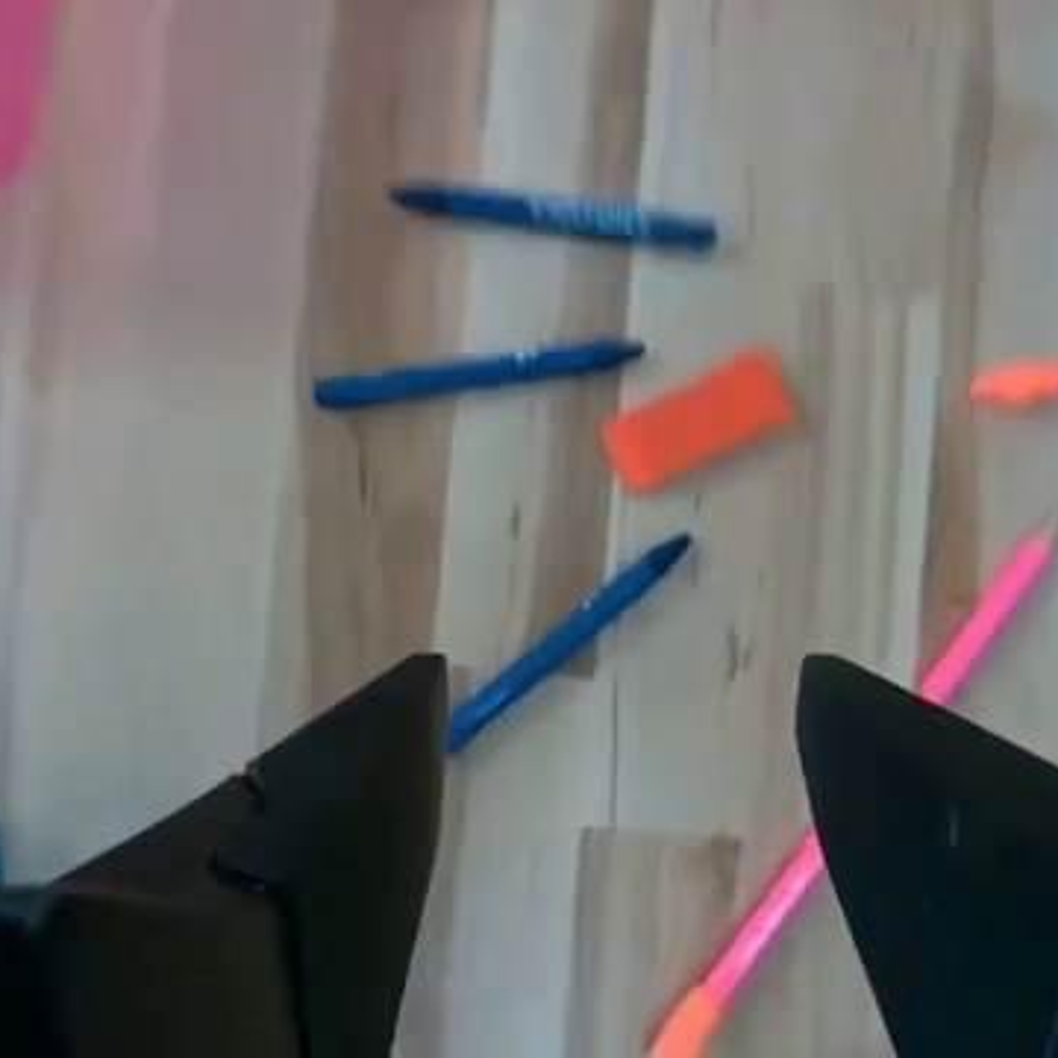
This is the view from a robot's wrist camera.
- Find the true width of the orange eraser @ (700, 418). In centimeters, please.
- 2.2 cm
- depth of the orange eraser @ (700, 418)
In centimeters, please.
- 26.0 cm
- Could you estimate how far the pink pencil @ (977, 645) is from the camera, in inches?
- 10.3 in
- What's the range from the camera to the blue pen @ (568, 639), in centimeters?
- 25.6 cm
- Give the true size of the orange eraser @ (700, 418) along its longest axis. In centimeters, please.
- 5.3 cm
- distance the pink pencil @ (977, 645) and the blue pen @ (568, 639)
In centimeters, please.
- 11.3 cm
